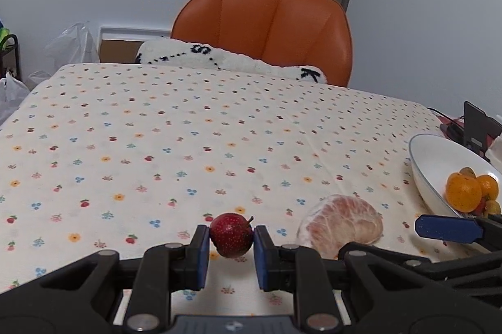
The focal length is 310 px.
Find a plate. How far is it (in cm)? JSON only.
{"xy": [426, 160], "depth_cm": 31.3}
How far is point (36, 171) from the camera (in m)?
0.210
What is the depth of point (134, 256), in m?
0.172
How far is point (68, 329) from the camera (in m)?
0.051
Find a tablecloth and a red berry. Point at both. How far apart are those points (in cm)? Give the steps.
Tablecloth: at (162, 148), depth ≈ 26.8 cm
Red berry: at (231, 235), depth ≈ 14.8 cm
Gap in the image plane ≈ 7.8 cm
Depth gap = 26.8 - 14.8 = 12.0 cm
Total distance = √(gap in the image plane² + depth gap²) = √(7.8² + 12.0²) = 14.3 cm
